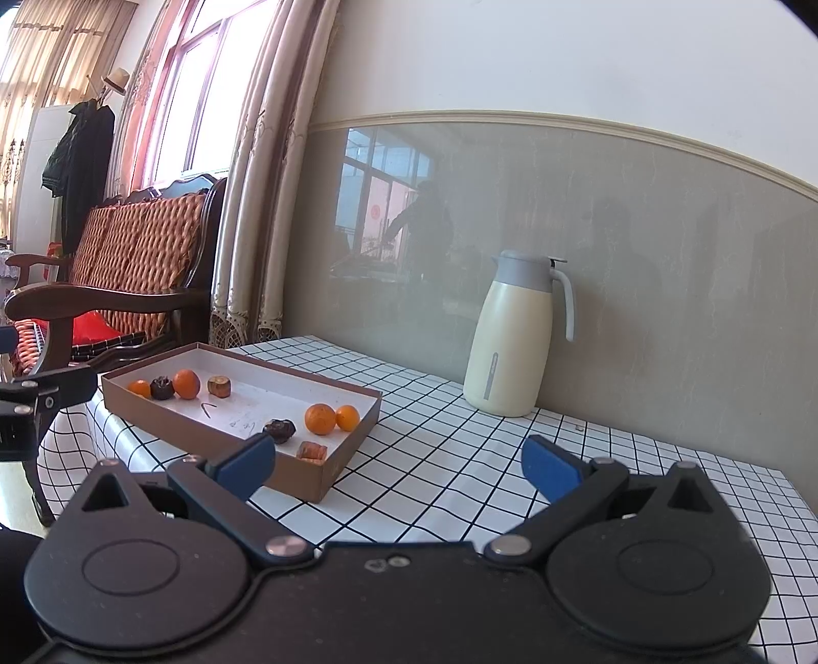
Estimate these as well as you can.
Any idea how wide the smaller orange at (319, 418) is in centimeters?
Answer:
Around 3.9 cm.
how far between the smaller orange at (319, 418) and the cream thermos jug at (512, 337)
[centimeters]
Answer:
Around 32.5 cm.
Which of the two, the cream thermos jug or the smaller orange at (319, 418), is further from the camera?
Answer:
The cream thermos jug.
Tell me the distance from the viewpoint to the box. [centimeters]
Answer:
Around 56.0 cm.
